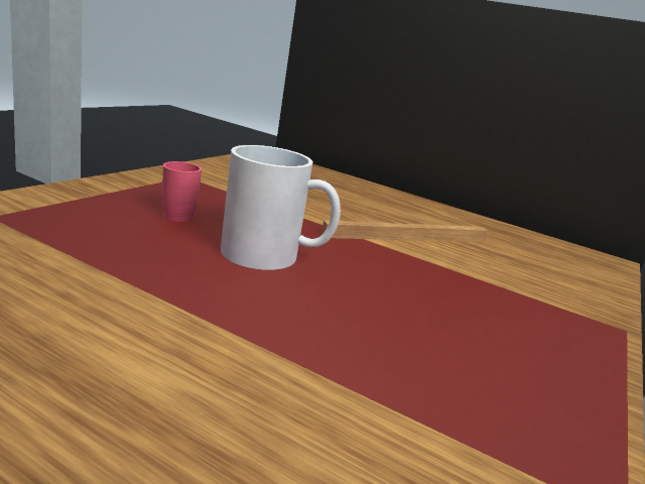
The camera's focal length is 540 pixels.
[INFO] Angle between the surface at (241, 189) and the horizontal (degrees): 90
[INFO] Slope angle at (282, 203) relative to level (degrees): 90
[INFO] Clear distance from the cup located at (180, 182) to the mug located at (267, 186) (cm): 7
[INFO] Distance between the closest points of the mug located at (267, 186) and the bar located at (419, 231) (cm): 7
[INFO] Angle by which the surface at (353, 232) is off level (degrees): 90
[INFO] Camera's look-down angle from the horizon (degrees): 21
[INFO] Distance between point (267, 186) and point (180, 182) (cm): 15
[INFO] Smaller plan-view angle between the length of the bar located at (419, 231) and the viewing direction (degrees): 66
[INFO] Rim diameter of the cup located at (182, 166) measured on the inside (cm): 4
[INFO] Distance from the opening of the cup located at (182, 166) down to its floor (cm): 6
